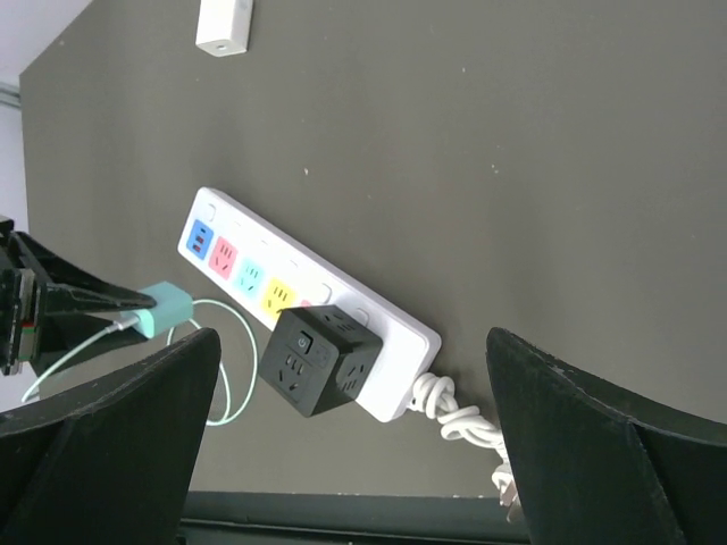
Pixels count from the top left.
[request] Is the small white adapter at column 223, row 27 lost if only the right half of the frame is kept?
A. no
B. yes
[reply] B.
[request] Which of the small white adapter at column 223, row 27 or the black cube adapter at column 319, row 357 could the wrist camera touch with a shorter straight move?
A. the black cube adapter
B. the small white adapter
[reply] A.
